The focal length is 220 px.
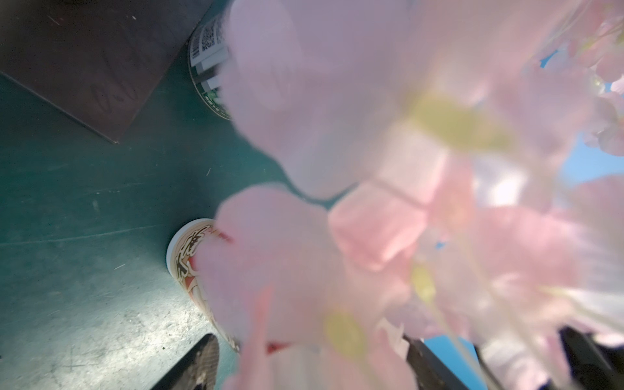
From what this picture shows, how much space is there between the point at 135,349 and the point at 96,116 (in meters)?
0.161

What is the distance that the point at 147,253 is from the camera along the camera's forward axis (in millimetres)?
169

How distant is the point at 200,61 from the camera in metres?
0.158

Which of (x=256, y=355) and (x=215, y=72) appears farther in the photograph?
(x=215, y=72)

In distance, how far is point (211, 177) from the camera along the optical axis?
0.657 ft

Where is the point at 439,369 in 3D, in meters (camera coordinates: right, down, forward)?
(0.041, 0.047, 0.069)

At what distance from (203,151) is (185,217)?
5.5cm

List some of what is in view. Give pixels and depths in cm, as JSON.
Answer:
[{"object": "cup", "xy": [187, 257], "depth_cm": 16.7}]

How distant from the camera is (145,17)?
0.149m

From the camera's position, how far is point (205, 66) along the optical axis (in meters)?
0.156

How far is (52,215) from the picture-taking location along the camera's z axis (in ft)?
0.424

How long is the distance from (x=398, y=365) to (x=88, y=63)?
0.219 meters

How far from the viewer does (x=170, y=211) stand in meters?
0.178

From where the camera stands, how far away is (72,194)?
0.440ft

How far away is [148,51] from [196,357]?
0.185 metres

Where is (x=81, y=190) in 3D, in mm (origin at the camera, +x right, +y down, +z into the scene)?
(-143, -11, 137)

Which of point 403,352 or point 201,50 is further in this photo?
point 201,50

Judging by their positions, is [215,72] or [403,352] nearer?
[403,352]
